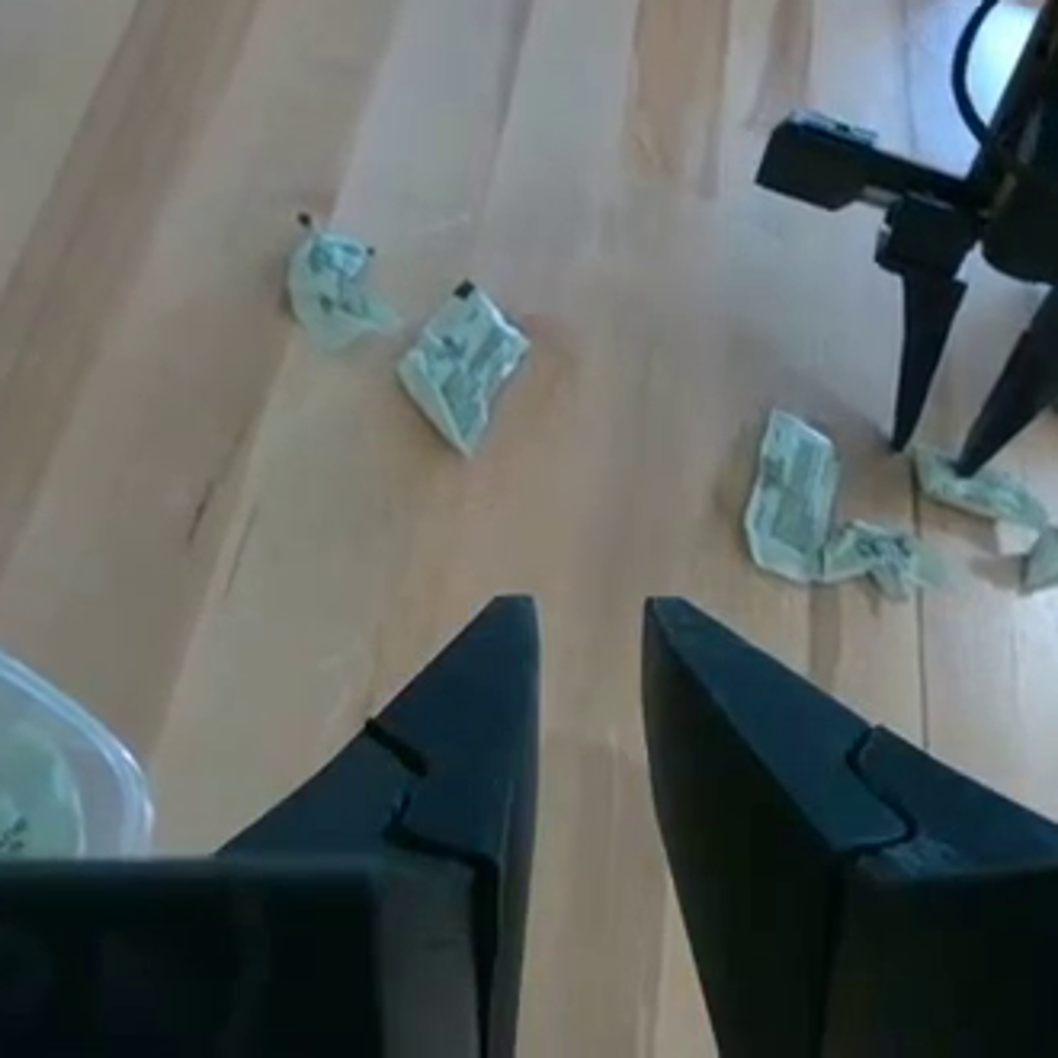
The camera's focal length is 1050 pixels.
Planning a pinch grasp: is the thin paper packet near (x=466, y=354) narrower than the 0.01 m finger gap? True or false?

false

